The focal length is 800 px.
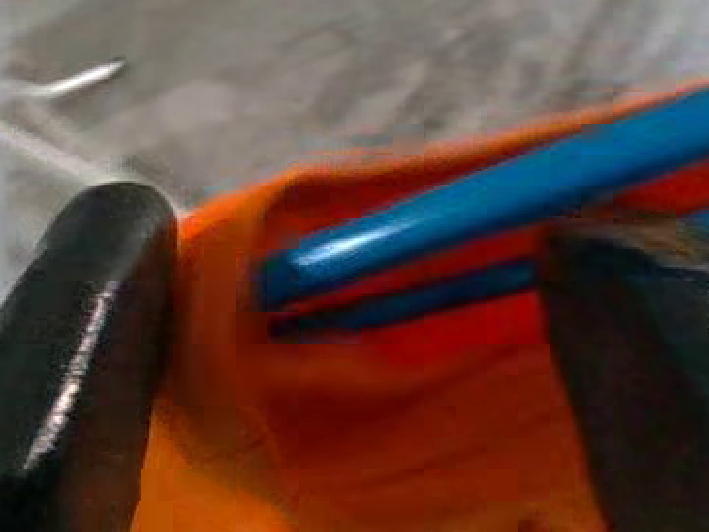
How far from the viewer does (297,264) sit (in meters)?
0.086

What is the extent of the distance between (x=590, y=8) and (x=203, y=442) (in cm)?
122.3

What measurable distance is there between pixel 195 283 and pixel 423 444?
0.037 metres

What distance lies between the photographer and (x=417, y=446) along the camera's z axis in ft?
0.344

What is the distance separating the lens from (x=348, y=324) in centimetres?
9.6

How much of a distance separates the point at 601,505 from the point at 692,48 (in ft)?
3.810

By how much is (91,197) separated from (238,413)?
0.107ft

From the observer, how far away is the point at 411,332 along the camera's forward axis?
10.4 cm

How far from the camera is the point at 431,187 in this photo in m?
0.092

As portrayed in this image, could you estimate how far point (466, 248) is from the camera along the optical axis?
95 millimetres

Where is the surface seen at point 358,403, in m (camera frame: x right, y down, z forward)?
(0.000, 0.016, 0.098)

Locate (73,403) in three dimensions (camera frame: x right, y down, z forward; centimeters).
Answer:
(-2.2, 1.1, 6.3)

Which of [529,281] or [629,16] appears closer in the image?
[529,281]

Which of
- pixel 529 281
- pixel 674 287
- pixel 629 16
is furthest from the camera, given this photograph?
pixel 629 16

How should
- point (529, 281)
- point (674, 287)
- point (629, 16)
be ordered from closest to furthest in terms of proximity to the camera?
point (674, 287)
point (529, 281)
point (629, 16)

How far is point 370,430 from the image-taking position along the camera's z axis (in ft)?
0.330

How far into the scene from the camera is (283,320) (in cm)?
8.7

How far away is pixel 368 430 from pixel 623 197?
41mm

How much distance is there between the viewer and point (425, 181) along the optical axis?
0.088m

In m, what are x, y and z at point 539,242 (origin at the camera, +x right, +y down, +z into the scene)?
(0.021, -0.003, 0.093)

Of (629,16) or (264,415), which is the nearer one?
(264,415)

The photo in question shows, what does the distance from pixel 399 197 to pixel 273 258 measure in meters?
0.016
